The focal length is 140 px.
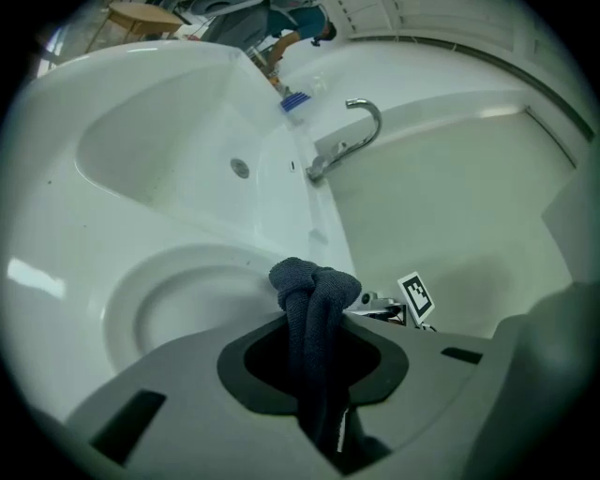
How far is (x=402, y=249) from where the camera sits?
1.490 ft

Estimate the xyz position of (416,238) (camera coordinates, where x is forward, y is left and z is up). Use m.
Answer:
(0.439, -0.414, 0.006)

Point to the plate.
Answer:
(177, 309)

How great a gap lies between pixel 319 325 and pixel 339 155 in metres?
0.452

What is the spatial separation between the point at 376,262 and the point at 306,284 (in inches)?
19.21

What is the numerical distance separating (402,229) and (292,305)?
0.552m

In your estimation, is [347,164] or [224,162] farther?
[347,164]

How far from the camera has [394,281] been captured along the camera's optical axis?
17.24 inches

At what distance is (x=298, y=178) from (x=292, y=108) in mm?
470

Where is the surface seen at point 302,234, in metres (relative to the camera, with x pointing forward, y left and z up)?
(0.309, 0.002, 0.012)

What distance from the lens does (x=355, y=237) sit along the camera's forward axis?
549 millimetres

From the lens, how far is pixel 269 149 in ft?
1.538

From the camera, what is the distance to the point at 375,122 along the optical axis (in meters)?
0.286

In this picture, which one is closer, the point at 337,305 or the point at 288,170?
the point at 337,305

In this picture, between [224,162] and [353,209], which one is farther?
[353,209]

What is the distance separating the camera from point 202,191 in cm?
24.6

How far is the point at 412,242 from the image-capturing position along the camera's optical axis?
44.3cm

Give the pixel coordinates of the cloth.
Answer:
[315,291]

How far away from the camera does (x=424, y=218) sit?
440mm
